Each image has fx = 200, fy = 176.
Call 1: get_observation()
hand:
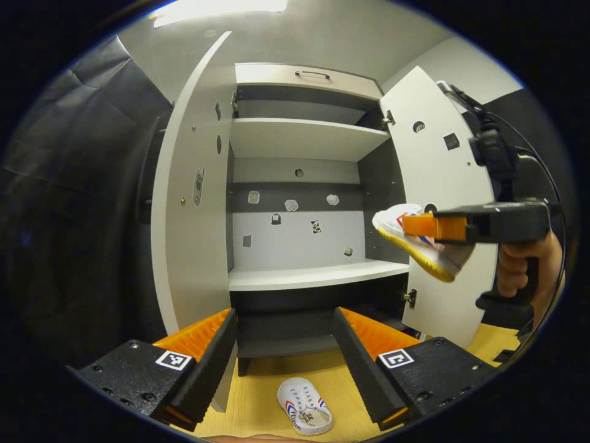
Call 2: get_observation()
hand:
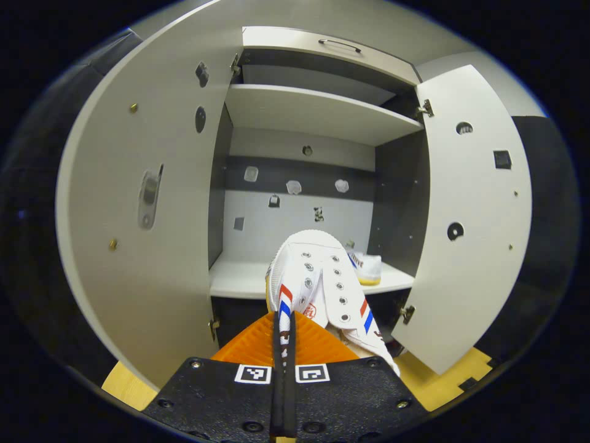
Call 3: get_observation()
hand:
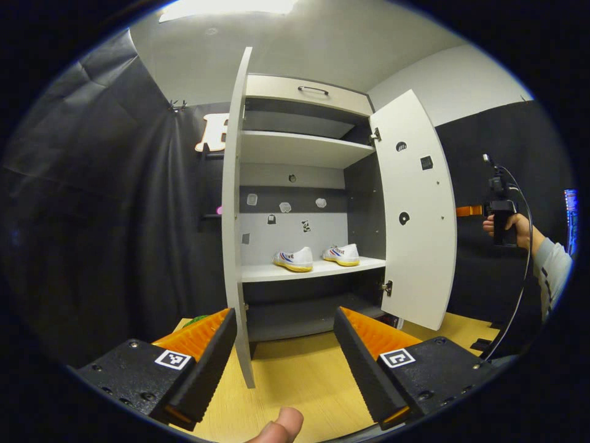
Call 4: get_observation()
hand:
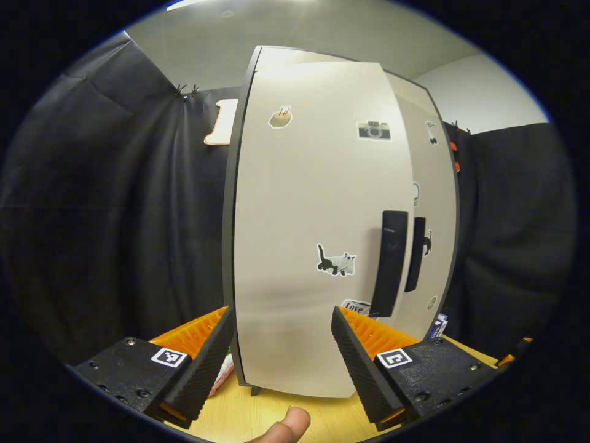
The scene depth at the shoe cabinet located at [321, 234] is 11.4 inches.
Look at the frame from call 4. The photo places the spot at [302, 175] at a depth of 11.4 inches.
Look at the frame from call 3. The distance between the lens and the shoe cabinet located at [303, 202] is 33.8 inches.
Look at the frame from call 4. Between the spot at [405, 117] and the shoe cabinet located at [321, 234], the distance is 15.4 inches.
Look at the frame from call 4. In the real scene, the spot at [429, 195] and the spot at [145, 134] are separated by 38.0 inches, point to point.
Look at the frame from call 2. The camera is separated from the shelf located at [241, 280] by 14.7 inches.
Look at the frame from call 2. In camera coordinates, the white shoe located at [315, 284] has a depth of 6.5 inches.
